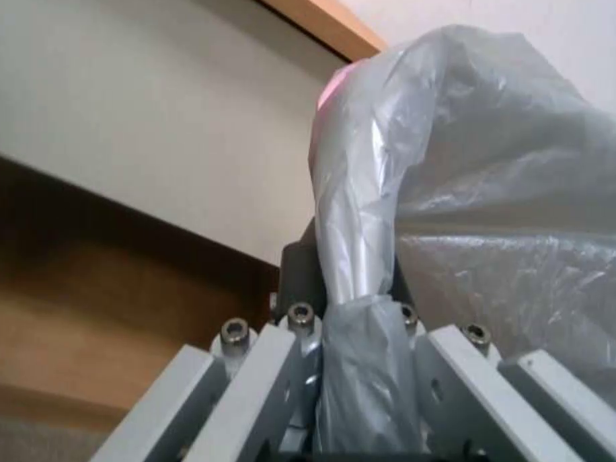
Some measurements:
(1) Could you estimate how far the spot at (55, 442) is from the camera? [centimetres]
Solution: about 37.2 cm
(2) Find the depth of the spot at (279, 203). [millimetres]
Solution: about 267 mm
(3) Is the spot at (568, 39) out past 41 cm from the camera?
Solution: yes
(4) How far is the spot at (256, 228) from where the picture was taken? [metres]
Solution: about 0.275 m
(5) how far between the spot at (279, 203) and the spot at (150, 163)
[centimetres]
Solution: about 9.9 cm
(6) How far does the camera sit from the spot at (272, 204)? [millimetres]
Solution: about 267 mm
